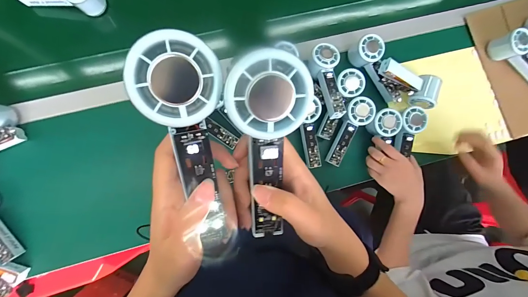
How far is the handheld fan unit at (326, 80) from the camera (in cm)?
54.3
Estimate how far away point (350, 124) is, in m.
0.543
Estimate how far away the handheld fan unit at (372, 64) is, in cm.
57.1
